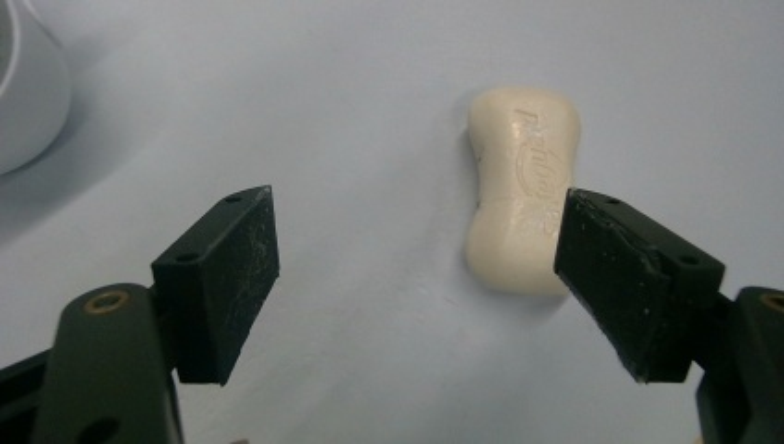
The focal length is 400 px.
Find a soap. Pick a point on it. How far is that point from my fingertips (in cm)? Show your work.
Where the fingertips would meet: at (409, 204), depth ≈ 10.8 cm
Soap: at (524, 119), depth ≈ 16.9 cm
Ahead = object depth - fingertip depth = 16.9 - 10.8 = 6.1 cm
Right of the fingertips ≈ 5.1 cm
Down from the fingertips ≈ -3.9 cm
Distance = sqrt(ahead^2 + right^2 + down^2) = sqrt(6.1^2 + 5.1^2 + (-3.9)^2) = 8.9 cm
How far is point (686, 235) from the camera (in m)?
0.19
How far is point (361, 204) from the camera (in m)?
0.19
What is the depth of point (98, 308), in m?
0.07
